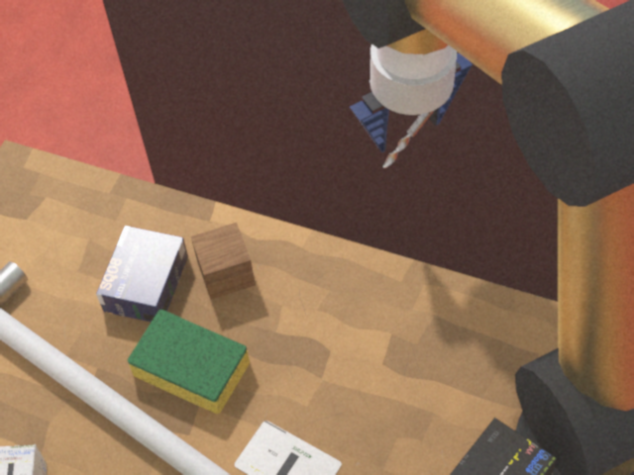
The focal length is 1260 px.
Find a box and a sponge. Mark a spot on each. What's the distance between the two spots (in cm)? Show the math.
Box: pixel (142, 274), depth ≈ 124.4 cm
Sponge: pixel (189, 361), depth ≈ 119.2 cm
Difference across the image ≈ 9.7 cm
Depth difference = 124.4 - 119.2 = 5.2 cm
Straight-line distance = √(difference across the image² + depth difference²) = √(9.7² + 5.2²) = 11.0 cm
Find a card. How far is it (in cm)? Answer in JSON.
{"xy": [283, 455], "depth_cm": 116.8}
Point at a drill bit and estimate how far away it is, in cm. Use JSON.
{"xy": [405, 141], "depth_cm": 124.0}
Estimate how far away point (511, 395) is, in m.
1.189
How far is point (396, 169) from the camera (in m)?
1.608
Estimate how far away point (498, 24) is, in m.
0.856
